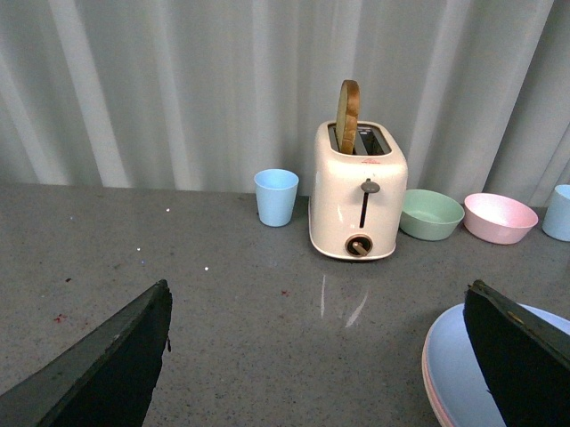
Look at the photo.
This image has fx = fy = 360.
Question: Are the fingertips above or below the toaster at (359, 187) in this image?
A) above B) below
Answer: B)

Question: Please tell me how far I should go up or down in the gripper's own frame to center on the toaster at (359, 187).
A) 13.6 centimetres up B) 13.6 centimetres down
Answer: B)

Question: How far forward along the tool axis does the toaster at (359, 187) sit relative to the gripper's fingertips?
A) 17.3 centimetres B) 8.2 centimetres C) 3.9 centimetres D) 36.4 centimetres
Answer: D)

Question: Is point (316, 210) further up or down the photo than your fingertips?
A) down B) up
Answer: B)

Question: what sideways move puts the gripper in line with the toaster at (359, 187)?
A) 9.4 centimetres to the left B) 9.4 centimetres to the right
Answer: B)

